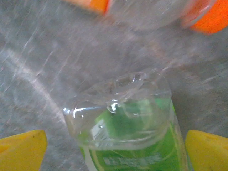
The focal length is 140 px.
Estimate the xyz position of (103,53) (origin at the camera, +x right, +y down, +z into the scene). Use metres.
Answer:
(-0.010, -0.025, 0.115)

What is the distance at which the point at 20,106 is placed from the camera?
0.130 meters

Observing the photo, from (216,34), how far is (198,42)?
0.54 inches

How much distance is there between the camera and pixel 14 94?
12.8 cm

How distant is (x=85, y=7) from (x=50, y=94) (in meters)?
0.079

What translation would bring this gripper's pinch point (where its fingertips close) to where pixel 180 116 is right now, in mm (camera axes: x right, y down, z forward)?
(56, -7, 27)

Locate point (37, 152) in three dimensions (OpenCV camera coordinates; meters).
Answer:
(-0.048, 0.041, 0.084)

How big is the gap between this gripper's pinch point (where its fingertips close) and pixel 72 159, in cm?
7.4

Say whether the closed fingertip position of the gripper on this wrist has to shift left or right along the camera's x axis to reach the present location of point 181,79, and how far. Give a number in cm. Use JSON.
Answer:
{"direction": "right", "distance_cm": 5.4}

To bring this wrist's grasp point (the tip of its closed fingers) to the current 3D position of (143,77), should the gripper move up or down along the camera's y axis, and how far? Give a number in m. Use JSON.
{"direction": "up", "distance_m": 0.041}

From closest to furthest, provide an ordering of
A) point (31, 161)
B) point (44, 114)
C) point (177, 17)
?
point (31, 161)
point (177, 17)
point (44, 114)

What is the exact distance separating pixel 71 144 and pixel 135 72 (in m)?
0.092

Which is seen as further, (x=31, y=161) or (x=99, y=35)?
(x=99, y=35)

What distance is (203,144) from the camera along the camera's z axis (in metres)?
0.076

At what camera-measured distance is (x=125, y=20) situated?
10.8 cm

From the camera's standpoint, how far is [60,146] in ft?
0.444

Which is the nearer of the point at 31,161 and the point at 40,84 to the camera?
the point at 31,161

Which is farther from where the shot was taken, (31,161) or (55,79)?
(55,79)

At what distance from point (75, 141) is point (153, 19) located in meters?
0.128

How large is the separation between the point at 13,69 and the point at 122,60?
3.81 inches

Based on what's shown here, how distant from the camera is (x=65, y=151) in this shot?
13.6 centimetres

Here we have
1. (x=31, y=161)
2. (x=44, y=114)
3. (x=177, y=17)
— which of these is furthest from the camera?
(x=44, y=114)

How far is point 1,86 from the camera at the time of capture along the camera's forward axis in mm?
127

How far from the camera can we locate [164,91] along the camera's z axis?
0.374 feet

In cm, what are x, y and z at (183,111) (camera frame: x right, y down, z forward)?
(5.9, 2.4, 12.0)

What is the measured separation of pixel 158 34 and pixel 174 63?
2.7 cm

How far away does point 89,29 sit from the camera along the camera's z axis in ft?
0.366
